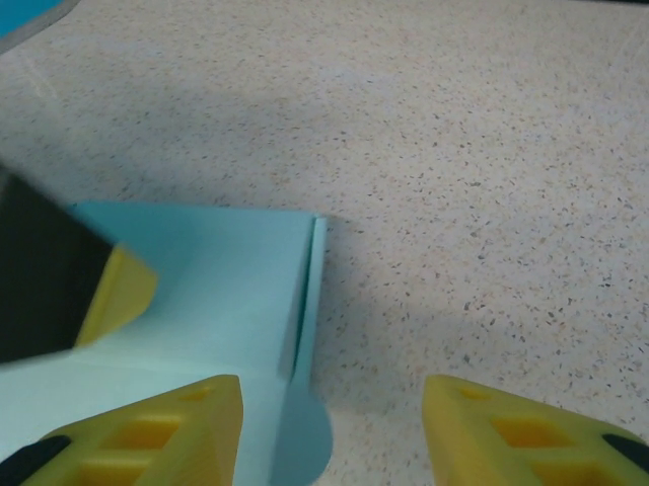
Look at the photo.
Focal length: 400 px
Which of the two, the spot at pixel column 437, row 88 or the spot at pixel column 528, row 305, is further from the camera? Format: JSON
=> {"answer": "spot at pixel column 437, row 88"}
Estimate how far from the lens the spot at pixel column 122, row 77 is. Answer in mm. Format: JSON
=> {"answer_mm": 367}
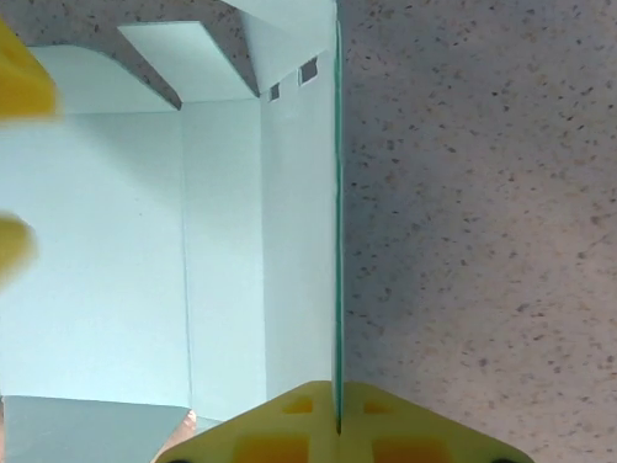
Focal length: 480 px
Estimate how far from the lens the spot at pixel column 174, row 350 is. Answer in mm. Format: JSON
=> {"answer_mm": 232}
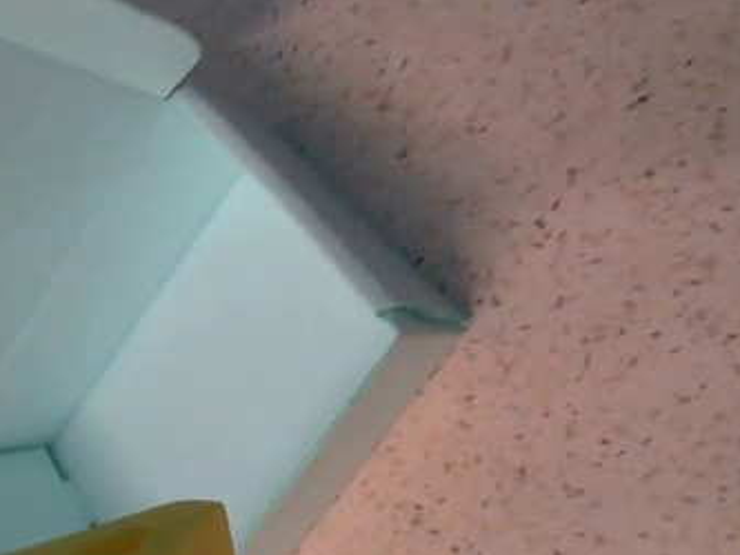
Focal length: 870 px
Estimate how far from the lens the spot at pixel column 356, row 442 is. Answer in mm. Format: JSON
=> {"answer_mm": 243}
